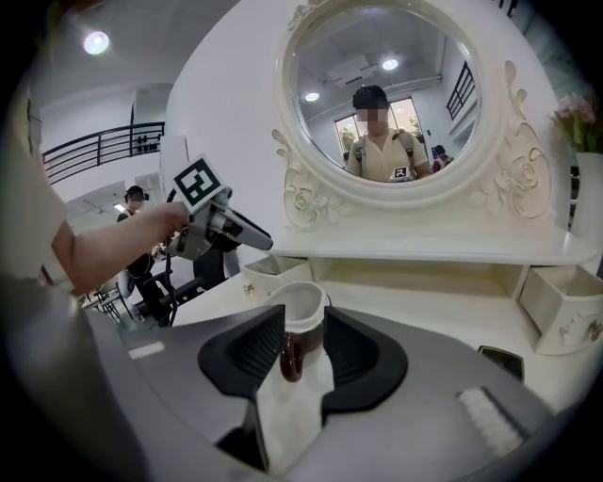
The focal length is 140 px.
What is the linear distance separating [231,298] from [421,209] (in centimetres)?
47.7

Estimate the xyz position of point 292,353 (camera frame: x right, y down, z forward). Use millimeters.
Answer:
(-12, 112, 116)

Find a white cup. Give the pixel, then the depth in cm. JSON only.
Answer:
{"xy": [297, 304], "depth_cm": 22.0}

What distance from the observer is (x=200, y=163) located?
16.0 centimetres

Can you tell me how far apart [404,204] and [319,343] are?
28.3cm

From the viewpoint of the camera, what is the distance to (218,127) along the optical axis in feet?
1.97

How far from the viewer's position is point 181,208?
176 mm

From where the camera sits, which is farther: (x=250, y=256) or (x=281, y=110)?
(x=250, y=256)

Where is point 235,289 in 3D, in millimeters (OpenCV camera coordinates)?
(-199, 146, 369)

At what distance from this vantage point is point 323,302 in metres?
0.16

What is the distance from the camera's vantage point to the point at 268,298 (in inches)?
7.70

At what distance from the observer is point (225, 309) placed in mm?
286

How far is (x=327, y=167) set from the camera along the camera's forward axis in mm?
306

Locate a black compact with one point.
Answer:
(499, 362)

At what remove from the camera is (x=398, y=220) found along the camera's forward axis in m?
0.26

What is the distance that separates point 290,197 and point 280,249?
175 mm

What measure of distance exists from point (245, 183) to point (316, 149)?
1.352ft

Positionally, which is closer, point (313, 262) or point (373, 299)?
point (373, 299)

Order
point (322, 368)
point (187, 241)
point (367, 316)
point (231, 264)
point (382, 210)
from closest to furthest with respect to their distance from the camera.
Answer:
point (367, 316) < point (322, 368) < point (187, 241) < point (382, 210) < point (231, 264)
